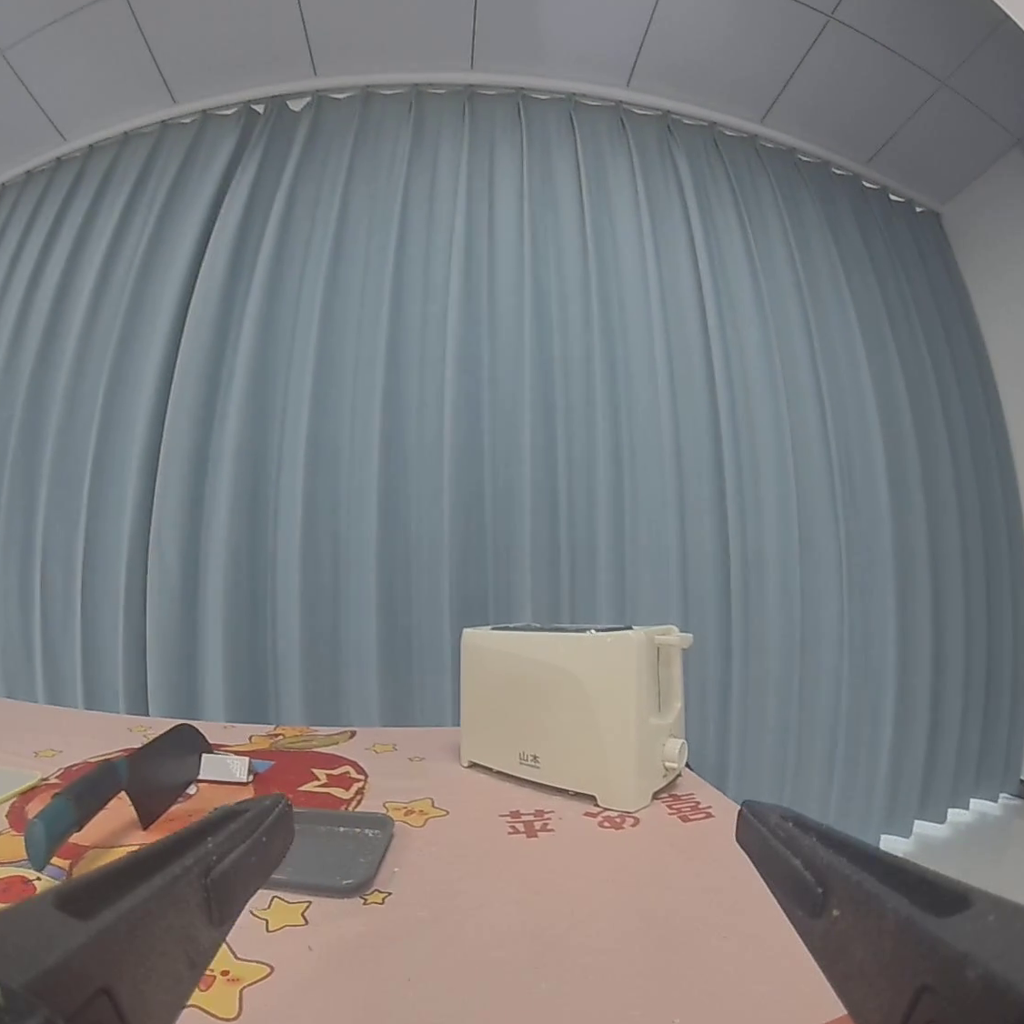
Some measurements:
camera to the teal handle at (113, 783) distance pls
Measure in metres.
The depth is 0.269 m.
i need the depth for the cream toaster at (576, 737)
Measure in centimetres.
Depth: 41.7 cm.
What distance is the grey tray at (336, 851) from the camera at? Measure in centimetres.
Its depth is about 30.3 cm.
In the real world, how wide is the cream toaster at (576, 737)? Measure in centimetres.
About 15.7 cm, judging by the image.
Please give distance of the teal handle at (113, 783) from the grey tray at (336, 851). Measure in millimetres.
Close to 179 mm.
